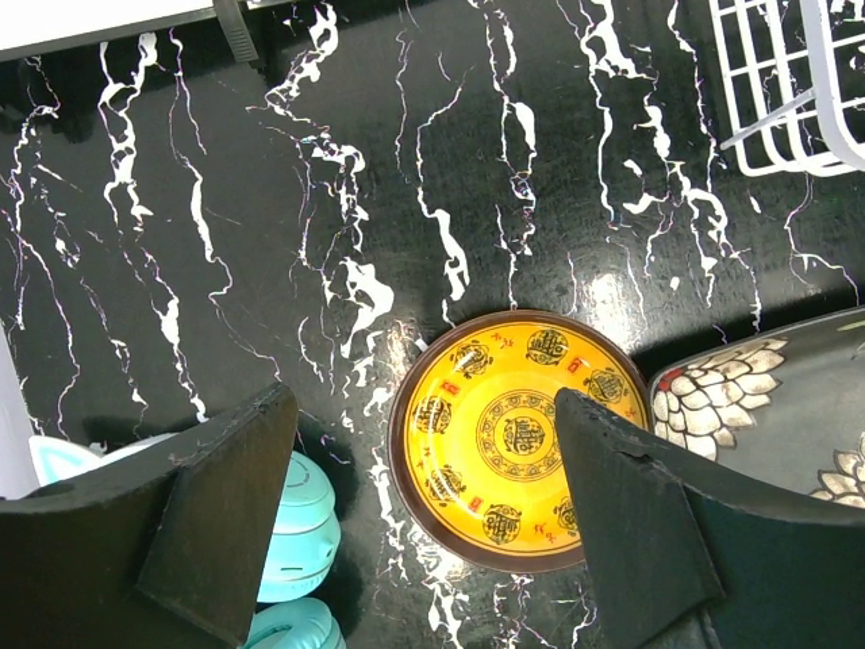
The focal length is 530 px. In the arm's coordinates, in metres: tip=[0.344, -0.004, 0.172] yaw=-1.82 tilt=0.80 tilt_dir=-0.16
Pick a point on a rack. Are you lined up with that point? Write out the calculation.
Rack: at (791, 81)
Going straight down, the gripper lands at: (452, 345)
Gap right in the picture ~ 0.179 m
Gap up in the picture ~ 0.145 m
Picture right, in the arm's axes = (cos(yaw), sin(yaw)) = (cos(-1.82), sin(-1.82)) = (-0.247, -0.969)
Picture up, in the arm's axes = (-sin(yaw), cos(yaw)) = (0.969, -0.247)
Move = gap right * picture right + gap up * picture up = 0.179 * (-0.247, -0.969) + 0.145 * (0.969, -0.247) = (0.096, -0.209) m
New position = tip + move = (0.344, -0.004) + (0.096, -0.209) = (0.440, -0.213) m
Distance to move = sqrt(0.096**2 + (-0.209)**2) = 0.230 m
Lined up (within 0.02 m)? 0.230 >= 0.02, so no
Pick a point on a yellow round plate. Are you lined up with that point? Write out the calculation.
Yellow round plate: at (521, 453)
Going straight down, the gripper lands at: (452, 345)
Gap right in the picture ~ 0.041 m
Gap up in the picture ~ -0.064 m
Picture right, in the arm's axes = (cos(yaw), sin(yaw)) = (cos(-1.82), sin(-1.82)) = (-0.247, -0.969)
Picture up, in the arm's axes = (-sin(yaw), cos(yaw)) = (0.969, -0.247)
Move = gap right * picture right + gap up * picture up = 0.041 * (-0.247, -0.969) + (-0.064) * (0.969, -0.247) = (-0.072, -0.024) m
New position = tip + move = (0.344, -0.004) + (-0.072, -0.024) = (0.272, -0.028) m
Distance to move = sqrt((-0.072)**2 + (-0.024)**2) = 0.076 m
Lined up (within 0.02 m)? 0.076 >= 0.02, so no
